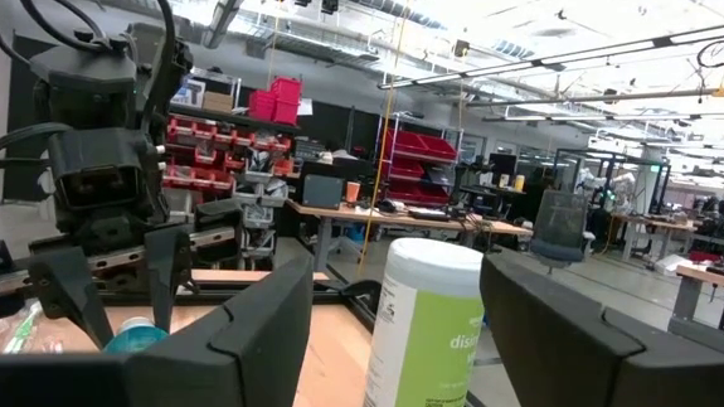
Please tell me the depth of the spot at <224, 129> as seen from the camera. About 87.7 inches
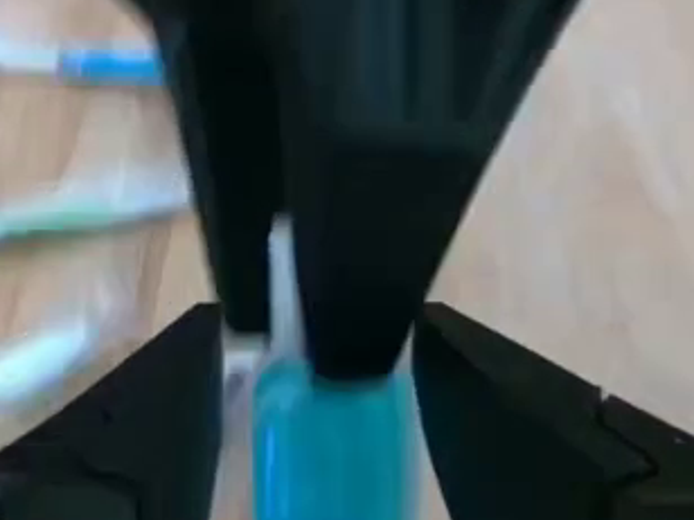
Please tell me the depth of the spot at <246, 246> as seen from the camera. About 4.7 inches
